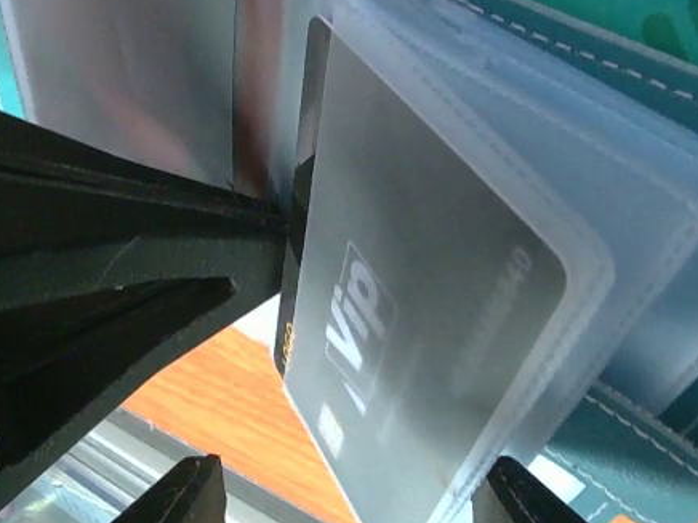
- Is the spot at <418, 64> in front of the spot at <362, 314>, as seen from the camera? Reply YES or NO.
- YES
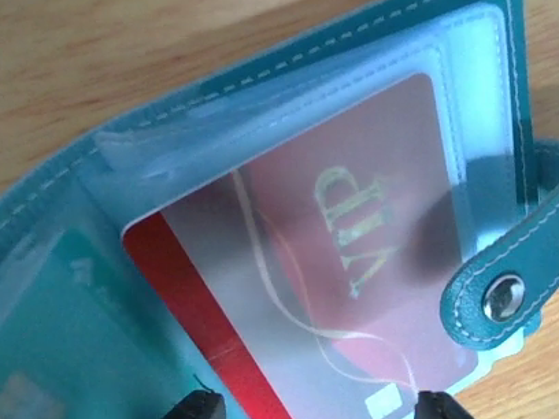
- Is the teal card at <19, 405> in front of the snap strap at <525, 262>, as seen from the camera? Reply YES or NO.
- YES
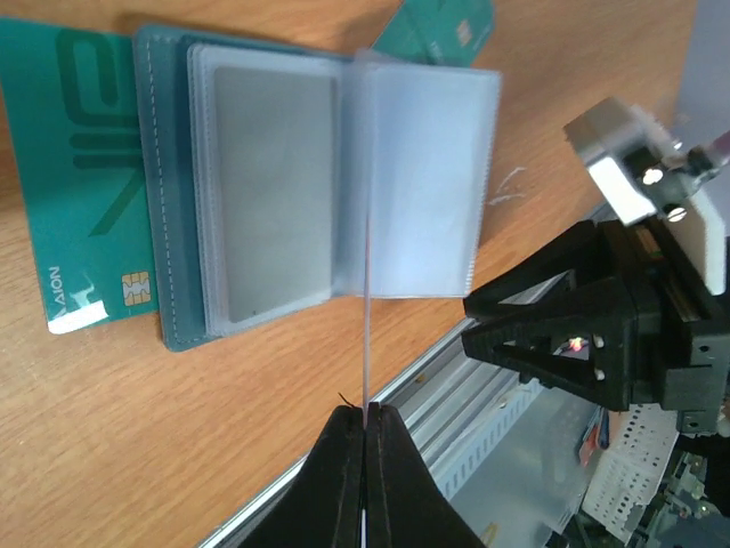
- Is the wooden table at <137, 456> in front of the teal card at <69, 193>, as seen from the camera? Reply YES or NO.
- NO
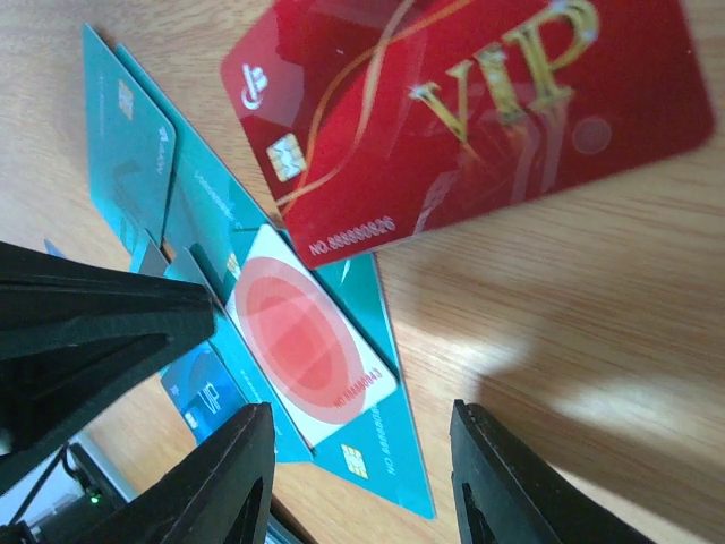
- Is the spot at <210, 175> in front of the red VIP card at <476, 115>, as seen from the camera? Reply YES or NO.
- NO
